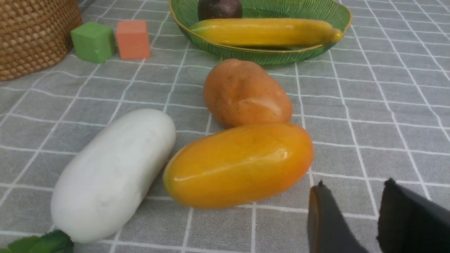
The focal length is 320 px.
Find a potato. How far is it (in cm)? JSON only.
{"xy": [245, 93], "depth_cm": 27.4}
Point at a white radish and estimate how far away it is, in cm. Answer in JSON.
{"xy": [112, 175], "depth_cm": 21.2}
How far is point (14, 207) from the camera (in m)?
0.245
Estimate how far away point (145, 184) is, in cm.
23.1
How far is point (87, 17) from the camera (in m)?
0.486
